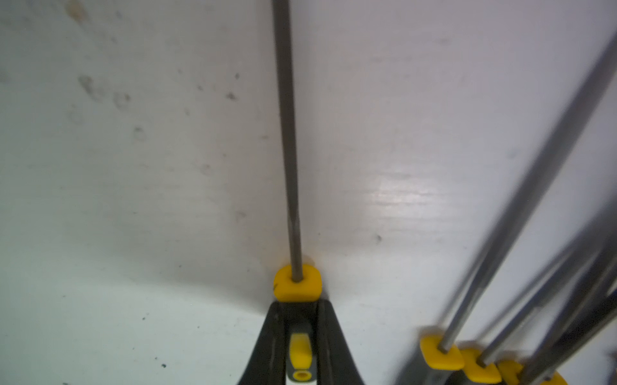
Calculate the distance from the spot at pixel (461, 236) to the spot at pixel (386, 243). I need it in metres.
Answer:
0.025 m.
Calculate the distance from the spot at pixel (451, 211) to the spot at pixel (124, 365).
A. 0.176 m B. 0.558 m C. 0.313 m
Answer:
A. 0.176 m
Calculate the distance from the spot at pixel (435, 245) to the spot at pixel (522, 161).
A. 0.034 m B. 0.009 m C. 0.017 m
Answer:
A. 0.034 m
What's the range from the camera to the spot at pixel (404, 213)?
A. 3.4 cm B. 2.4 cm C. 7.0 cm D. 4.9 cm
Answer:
C. 7.0 cm
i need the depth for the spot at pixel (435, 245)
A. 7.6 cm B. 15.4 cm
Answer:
A. 7.6 cm
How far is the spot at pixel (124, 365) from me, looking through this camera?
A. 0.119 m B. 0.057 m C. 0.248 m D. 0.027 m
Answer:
A. 0.119 m
